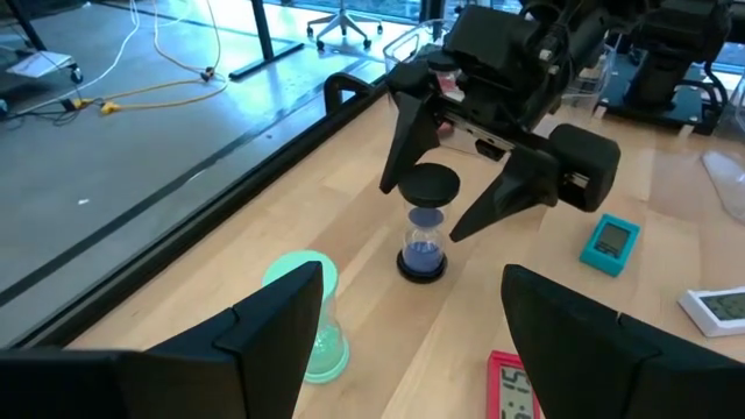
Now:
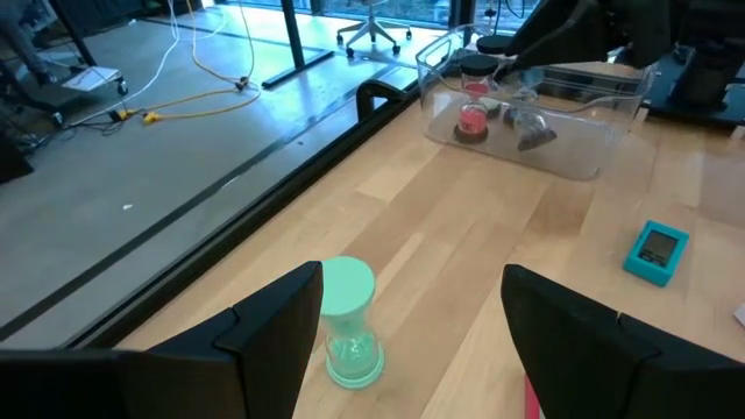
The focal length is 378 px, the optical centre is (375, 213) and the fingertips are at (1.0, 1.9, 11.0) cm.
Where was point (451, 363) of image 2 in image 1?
[415, 356]
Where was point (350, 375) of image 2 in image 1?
[315, 369]
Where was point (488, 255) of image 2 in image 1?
[453, 249]
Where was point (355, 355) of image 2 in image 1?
[320, 350]
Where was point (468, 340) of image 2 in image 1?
[432, 333]
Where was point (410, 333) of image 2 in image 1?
[375, 326]
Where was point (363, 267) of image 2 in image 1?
[328, 261]
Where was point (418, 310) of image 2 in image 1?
[383, 303]
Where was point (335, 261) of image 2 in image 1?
[300, 255]
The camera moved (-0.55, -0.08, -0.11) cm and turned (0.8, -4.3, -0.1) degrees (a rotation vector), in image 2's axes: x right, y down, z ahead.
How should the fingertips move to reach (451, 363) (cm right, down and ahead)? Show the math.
Same point in image 1: (415, 356)
Lens distortion: small
With the camera's turn undone = (415, 356) rotated by (-0.8, 4.3, 0.1) degrees = (444, 364)
Shift in x = 444 − 451 = -7 px, too small to triangulate
Estimated depth ≈ 28.4 cm
Right of the camera = (x − centre x) × depth ÷ focal length = (451 − 375) × 28.4 ÷ 378 = 5.7 cm
Down from the camera = (y − centre y) × depth ÷ focal length = (363 − 213) × 28.4 ÷ 378 = 11.3 cm
Offset = (right, down, depth) − fingertips = (5.7, 11.3, 28.4) − (1.0, 1.9, 11.0) = (4.7, 9.4, 17.4) cm
If I closed now, would that point be between the fingertips? no
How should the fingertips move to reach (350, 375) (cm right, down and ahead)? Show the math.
Same point in image 1: (315, 369)
Lens distortion: small
With the camera's turn undone = (315, 369) rotated by (-0.8, 4.3, 0.1) degrees = (343, 374)
Shift in x = 343 − 350 = -7 px, too small to triangulate
Estimated depth ≈ 27.1 cm
Right of the camera = (x − centre x) × depth ÷ focal length = (350 − 375) × 27.1 ÷ 378 = -1.8 cm
Down from the camera = (y − centre y) × depth ÷ focal length = (375 − 213) × 27.1 ÷ 378 = 11.6 cm
Offset = (right, down, depth) − fingertips = (-1.8, 11.6, 27.1) − (1.0, 1.9, 11.0) = (-2.8, 9.7, 16.1) cm
If I closed now, would that point be between the fingertips? no
